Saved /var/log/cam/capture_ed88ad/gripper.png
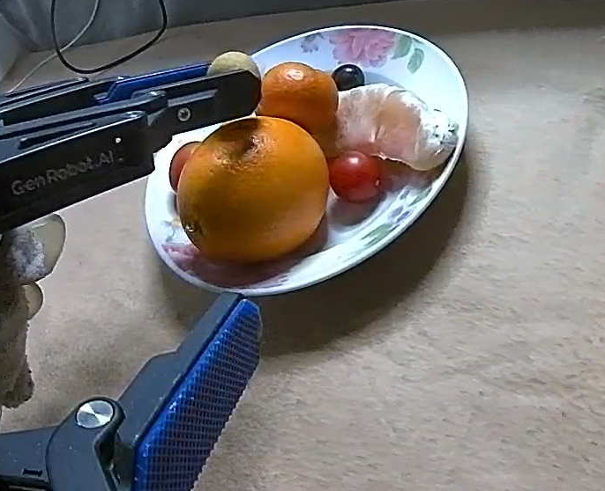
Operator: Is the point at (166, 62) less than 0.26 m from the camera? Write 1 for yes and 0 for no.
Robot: 0
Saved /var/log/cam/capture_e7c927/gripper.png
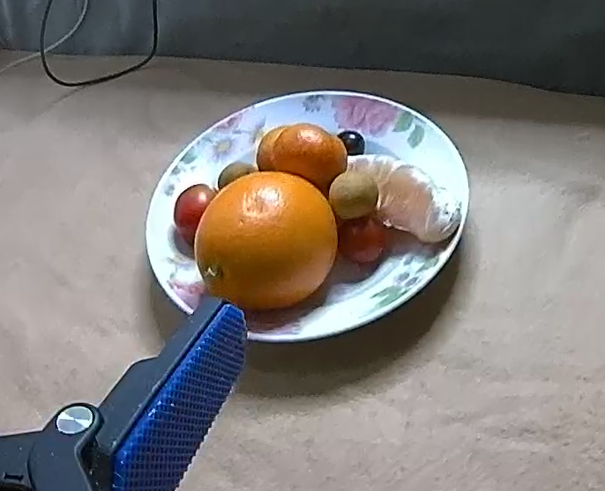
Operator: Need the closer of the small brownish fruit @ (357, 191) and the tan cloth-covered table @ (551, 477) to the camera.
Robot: the tan cloth-covered table
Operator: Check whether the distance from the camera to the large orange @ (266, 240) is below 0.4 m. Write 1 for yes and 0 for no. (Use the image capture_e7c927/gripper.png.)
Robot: 1
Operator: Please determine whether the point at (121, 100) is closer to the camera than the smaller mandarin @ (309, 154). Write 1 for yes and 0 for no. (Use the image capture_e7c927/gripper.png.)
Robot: 0
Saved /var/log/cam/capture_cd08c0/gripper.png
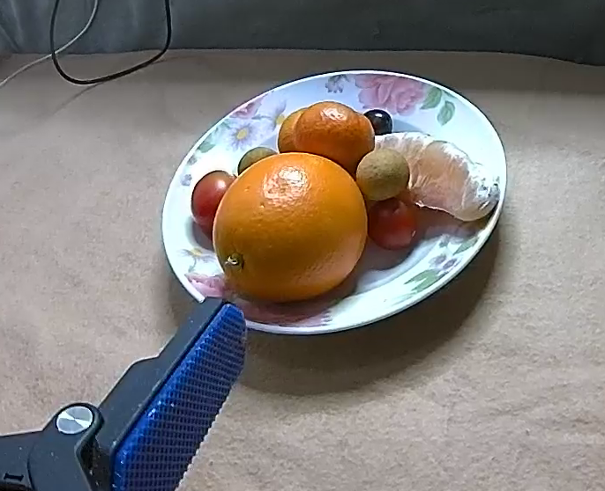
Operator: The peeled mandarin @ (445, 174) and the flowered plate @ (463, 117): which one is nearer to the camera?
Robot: the peeled mandarin
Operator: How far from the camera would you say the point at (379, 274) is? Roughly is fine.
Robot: 0.25 m
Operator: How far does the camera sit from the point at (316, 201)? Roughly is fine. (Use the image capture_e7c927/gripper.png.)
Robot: 0.25 m
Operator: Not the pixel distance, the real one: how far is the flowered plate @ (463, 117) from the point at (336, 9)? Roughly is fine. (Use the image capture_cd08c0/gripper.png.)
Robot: 0.16 m
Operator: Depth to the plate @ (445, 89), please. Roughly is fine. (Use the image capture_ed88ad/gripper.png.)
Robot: 0.25 m
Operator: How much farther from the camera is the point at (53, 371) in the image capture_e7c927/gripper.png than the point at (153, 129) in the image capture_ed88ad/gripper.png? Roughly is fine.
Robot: 0.11 m
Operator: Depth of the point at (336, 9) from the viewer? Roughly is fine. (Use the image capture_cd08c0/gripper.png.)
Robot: 0.37 m
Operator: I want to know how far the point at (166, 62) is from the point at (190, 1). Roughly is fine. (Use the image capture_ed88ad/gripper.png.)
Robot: 0.06 m
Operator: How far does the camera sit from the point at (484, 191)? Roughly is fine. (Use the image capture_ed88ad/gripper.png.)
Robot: 0.24 m
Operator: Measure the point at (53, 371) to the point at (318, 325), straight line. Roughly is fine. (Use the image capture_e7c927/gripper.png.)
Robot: 0.16 m
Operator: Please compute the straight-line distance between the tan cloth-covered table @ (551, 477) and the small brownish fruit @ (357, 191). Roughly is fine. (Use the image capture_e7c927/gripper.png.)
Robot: 0.16 m
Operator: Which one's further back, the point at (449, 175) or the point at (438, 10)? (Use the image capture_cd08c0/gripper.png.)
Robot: the point at (438, 10)
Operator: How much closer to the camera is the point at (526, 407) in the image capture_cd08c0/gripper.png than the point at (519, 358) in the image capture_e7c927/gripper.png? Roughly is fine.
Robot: 0.04 m
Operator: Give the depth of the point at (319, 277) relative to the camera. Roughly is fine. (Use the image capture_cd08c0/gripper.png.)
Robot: 0.23 m
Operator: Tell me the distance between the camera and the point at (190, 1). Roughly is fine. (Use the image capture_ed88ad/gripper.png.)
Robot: 0.44 m
